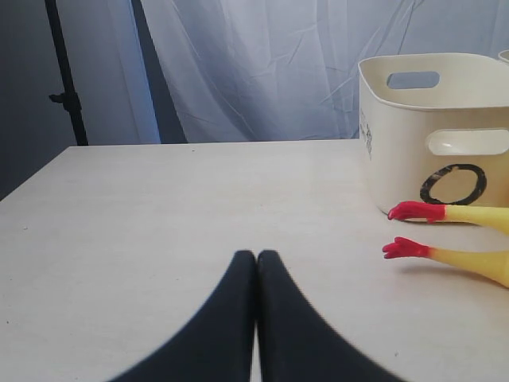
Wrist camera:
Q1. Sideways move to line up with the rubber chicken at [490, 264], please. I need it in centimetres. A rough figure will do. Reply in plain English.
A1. The arm's lateral step to align the jaws with the rubber chicken at [490, 264] is 21 cm to the right.

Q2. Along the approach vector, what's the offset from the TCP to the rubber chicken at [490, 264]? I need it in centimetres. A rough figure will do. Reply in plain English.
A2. Depth-wise, along the approach, the rubber chicken at [490, 264] lies in front of the fingers by 20 cm.

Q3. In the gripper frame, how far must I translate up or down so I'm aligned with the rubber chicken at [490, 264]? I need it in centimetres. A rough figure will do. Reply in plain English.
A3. The gripper's vertical error to the rubber chicken at [490, 264], expressed in its own frame, is 13 cm down.

